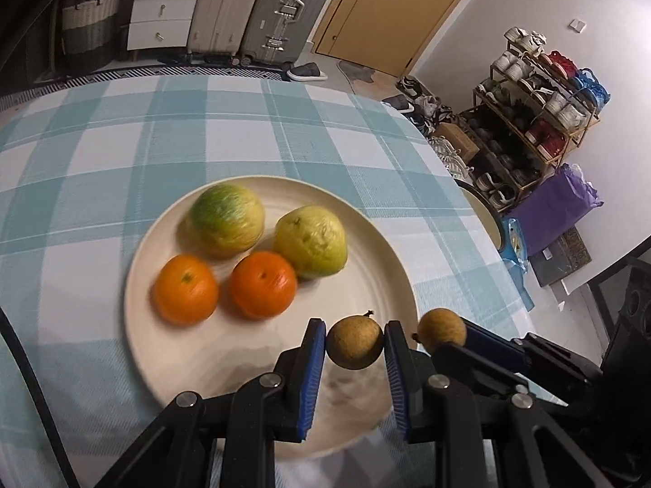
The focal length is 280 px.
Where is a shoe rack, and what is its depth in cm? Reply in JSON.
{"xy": [534, 122], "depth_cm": 131.1}
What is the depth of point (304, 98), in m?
0.400
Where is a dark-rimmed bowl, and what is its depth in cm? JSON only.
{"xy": [489, 217], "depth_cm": 82.8}
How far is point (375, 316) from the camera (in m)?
0.241
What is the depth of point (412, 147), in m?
0.463
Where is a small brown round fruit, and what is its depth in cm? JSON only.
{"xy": [354, 342], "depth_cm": 12.2}
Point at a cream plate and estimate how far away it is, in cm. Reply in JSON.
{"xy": [390, 262], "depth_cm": 25.6}
